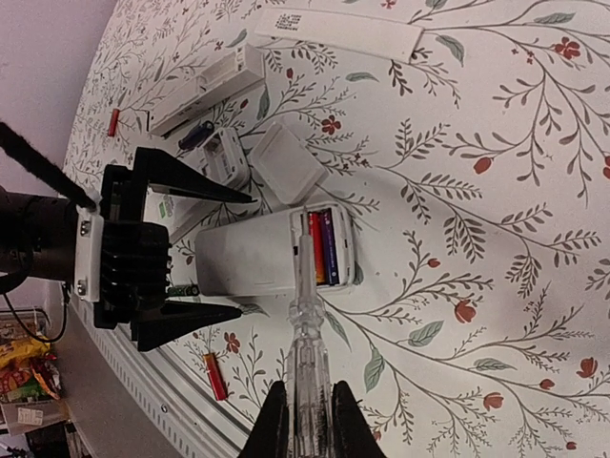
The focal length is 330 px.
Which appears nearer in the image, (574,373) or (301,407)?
(301,407)

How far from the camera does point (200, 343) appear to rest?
0.272 meters

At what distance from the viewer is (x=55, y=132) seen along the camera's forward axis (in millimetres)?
565

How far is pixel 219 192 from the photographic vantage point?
21.3cm

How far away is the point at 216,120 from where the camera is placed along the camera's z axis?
10.83 inches

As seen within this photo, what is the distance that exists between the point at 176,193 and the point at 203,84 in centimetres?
10.8

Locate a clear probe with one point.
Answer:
[307, 354]

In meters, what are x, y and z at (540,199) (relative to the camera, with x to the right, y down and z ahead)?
(0.121, -0.014, 0.138)

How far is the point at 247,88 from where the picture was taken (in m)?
0.257

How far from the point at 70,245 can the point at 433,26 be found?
26.5cm

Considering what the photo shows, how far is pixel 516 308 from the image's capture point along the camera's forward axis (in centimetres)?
14.3

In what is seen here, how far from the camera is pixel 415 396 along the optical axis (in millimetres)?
169

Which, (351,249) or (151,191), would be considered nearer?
(351,249)

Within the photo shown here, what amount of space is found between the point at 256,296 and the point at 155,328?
0.072 m

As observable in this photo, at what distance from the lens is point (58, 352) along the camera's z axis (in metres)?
0.579

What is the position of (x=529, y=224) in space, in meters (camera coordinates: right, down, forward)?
(0.115, -0.001, 0.142)

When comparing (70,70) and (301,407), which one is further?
(70,70)

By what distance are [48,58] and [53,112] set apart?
126 mm
